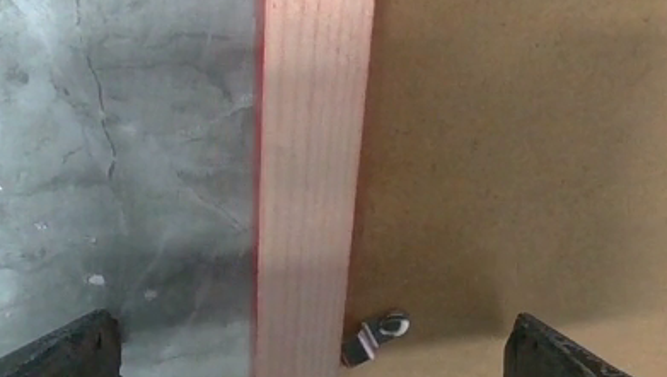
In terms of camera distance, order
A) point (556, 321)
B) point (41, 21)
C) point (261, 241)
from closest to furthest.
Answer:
point (41, 21)
point (261, 241)
point (556, 321)

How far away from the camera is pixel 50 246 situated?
0.460 feet

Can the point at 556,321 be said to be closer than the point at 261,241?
No

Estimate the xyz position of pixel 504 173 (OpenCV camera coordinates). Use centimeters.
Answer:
(3.4, -0.3, 14.7)

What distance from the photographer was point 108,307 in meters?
0.149

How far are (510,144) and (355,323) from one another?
5.0cm

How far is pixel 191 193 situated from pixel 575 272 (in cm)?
8.5

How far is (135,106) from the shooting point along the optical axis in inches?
5.13

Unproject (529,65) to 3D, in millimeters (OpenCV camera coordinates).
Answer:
(36, -22, 137)

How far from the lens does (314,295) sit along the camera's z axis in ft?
0.495

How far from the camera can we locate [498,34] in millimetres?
133

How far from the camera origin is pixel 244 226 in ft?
0.475

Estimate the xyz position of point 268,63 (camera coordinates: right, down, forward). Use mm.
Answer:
(-11, -21, 127)

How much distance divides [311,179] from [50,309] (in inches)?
2.33

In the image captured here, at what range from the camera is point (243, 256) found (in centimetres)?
14.8

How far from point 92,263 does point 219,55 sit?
4.9cm

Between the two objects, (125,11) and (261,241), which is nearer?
(125,11)

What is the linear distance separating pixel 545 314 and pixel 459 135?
0.052m

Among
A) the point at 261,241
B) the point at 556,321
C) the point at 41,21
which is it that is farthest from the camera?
the point at 556,321

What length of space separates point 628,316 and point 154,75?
0.119 m

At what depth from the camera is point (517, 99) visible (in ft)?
0.459

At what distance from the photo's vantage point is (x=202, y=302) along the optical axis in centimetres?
15.2

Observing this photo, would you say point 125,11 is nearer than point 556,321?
Yes
